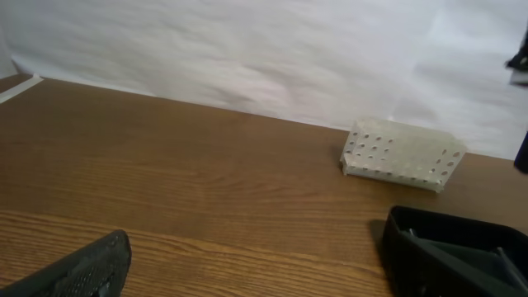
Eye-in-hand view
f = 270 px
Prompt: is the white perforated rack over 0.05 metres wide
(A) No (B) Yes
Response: (B) Yes

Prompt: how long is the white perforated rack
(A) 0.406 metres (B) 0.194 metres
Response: (B) 0.194 metres

